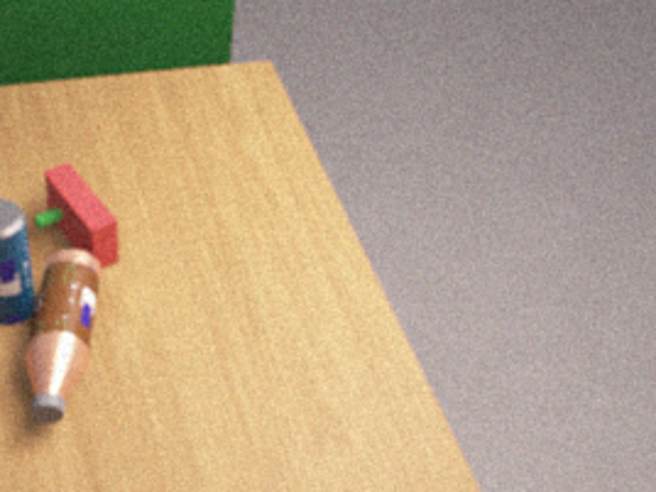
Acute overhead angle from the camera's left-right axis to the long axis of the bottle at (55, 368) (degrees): 87
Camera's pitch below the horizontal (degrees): 45
